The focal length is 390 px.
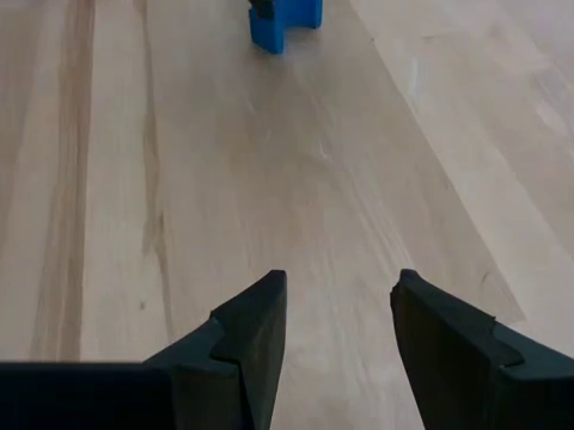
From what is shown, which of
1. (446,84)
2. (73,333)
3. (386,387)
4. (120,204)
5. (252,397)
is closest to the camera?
(252,397)

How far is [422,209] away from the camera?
0.24 m

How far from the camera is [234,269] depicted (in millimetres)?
224

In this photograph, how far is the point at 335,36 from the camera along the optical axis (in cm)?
33.8

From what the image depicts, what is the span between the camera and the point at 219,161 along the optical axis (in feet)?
0.88

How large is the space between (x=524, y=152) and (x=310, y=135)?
0.15 m

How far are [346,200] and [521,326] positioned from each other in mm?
122

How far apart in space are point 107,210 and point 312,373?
0.16m

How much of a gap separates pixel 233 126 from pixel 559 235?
227 millimetres

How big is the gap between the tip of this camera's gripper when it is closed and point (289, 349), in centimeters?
10.5

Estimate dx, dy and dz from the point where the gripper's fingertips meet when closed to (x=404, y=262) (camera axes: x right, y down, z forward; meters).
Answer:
(0.052, 0.009, 0.114)

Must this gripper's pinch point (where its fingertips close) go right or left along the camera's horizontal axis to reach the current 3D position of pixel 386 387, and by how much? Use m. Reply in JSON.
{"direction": "right", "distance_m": 0.033}

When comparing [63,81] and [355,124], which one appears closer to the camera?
[355,124]

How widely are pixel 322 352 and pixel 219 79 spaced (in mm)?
224

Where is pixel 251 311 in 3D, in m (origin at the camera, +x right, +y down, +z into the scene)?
(-0.007, 0.019, 0.077)

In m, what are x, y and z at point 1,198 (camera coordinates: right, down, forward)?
(-0.182, -0.010, 0.256)

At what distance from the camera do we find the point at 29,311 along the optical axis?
0.22 m

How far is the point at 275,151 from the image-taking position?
0.27 meters

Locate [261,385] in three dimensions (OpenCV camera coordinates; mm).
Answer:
(-5, 31, 72)

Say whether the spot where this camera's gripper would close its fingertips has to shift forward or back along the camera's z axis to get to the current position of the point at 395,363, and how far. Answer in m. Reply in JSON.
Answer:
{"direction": "forward", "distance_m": 0.085}

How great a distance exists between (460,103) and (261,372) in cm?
28.4

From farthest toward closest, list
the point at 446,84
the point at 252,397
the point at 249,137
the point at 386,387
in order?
1. the point at 446,84
2. the point at 249,137
3. the point at 386,387
4. the point at 252,397

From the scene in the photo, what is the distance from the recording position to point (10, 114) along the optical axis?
297 millimetres

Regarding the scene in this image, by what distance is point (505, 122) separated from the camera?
0.28 meters

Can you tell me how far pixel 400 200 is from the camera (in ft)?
0.81

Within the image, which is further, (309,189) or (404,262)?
(309,189)

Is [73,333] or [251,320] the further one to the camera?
[73,333]
